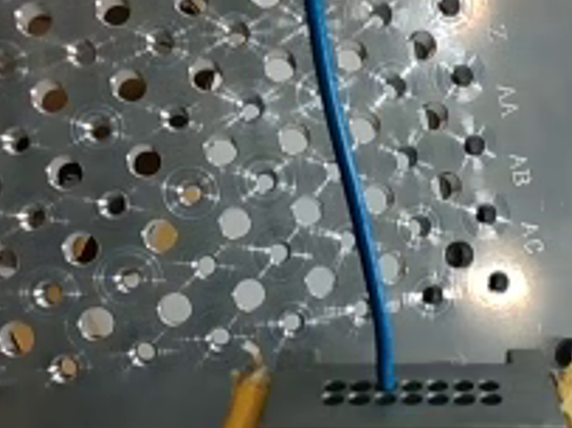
Q1. How far are the point at <193, 353> and the point at <387, 60> from each other?
A) 0.201 m B) 0.097 m
A1. B) 0.097 m

Q2. The point at <438, 280> is how far from the point at <536, 305>?
A) 0.064 m B) 0.030 m
A2. B) 0.030 m

Q3. Say how far the point at <74, 339> is from the point at <195, 187>.
A) 0.051 m B) 0.027 m C) 0.015 m D) 0.094 m
A3. A) 0.051 m

Q4. please estimate depth for the point at <195, 187>
A) 0.133 m B) 0.234 m C) 0.075 m
A4. B) 0.234 m

Q5. What's the camera depth reading for the point at <446, 66>?
A) 0.241 m B) 0.117 m C) 1.010 m D) 0.493 m
A5. A) 0.241 m

Q6. Give the depth of the point at <536, 305> relative to the camera.
A) 0.111 m B) 0.237 m
A6. B) 0.237 m

Q7. does the camera sit more than 0.1 m from the point at <387, 60>
A) Yes B) No
A7. A) Yes

Q8. How far away from the viewer does the point at <74, 339> sit?
A) 0.138 m B) 0.229 m
A8. B) 0.229 m

